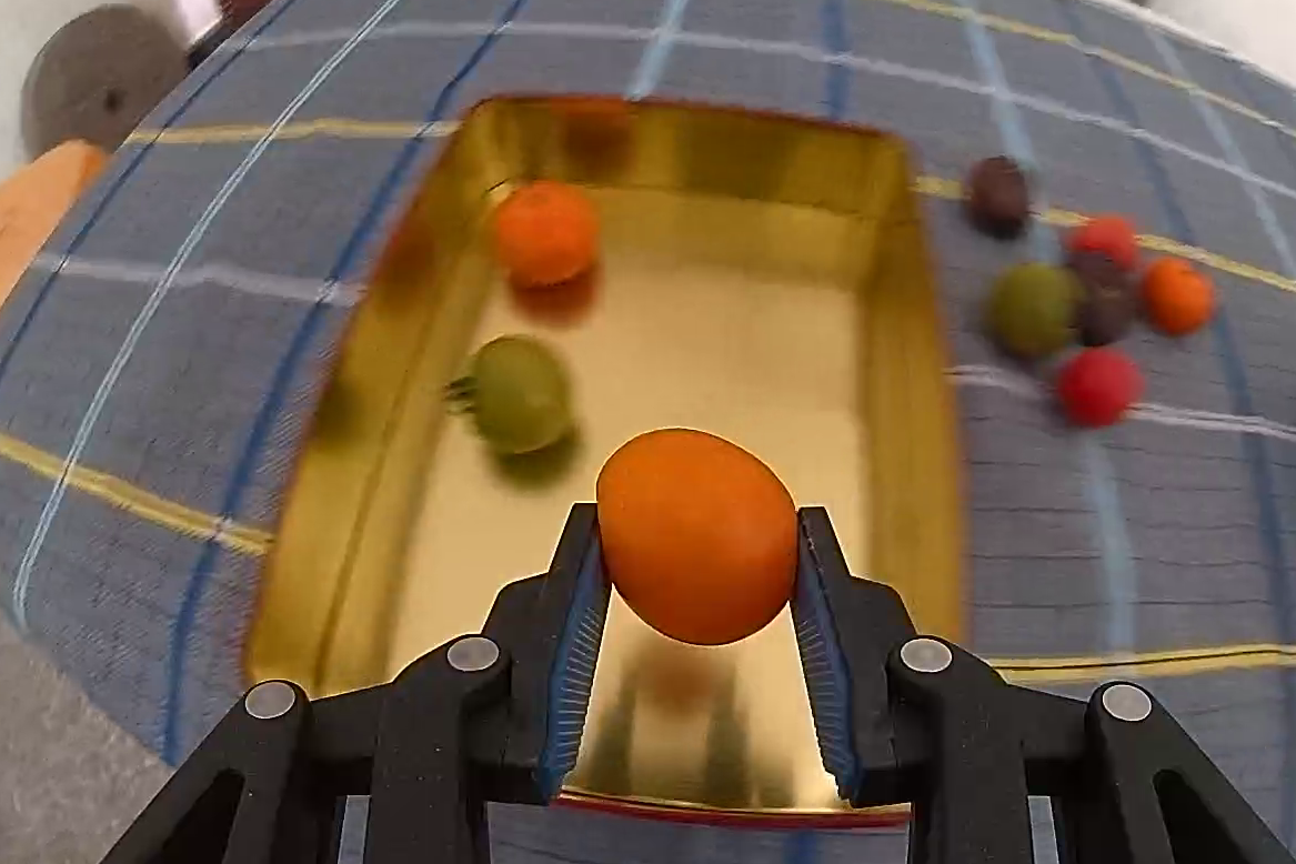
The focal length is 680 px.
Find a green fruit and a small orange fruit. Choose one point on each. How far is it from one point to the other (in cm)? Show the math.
Green fruit: at (515, 383), depth ≈ 19.7 cm
Small orange fruit: at (1176, 293), depth ≈ 24.9 cm
Gap across the image ≈ 26.9 cm
Depth gap = 24.9 − 19.7 = 5.2 cm
Straight-line distance = √(gap across the image² + depth gap²) = √(26.9² + 5.2²) = 27.4 cm
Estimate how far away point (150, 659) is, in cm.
16.0
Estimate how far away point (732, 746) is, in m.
0.168
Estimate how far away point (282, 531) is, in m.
0.149
